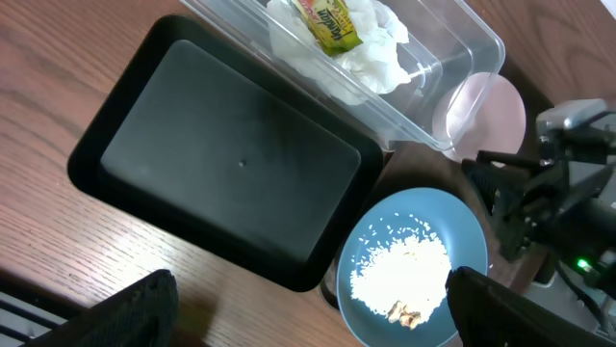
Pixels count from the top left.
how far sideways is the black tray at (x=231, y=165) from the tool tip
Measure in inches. 3.5 inches to the left
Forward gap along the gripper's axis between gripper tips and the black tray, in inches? 9.7 inches
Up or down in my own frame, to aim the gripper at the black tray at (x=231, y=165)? down
